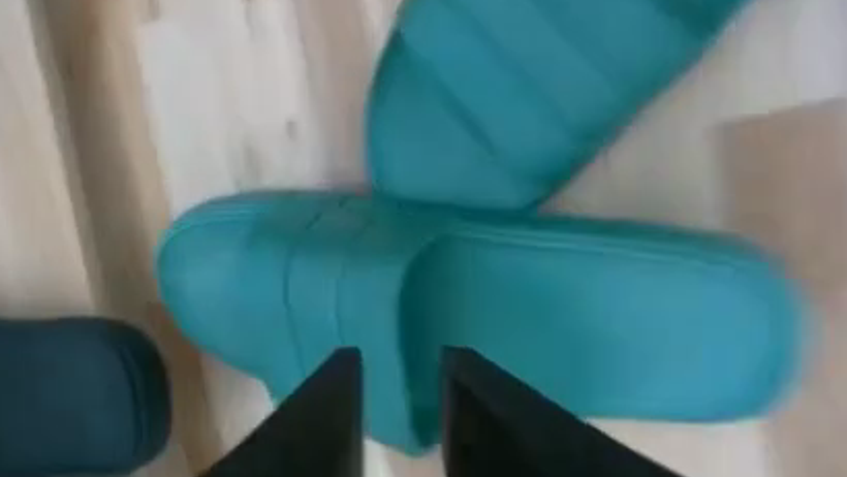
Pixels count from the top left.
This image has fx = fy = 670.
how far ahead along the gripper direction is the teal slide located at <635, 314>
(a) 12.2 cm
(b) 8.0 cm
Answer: (a) 12.2 cm
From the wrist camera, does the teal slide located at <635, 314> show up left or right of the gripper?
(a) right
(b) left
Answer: (a) right
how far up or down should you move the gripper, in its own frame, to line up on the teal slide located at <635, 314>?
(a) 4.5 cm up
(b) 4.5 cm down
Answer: (b) 4.5 cm down
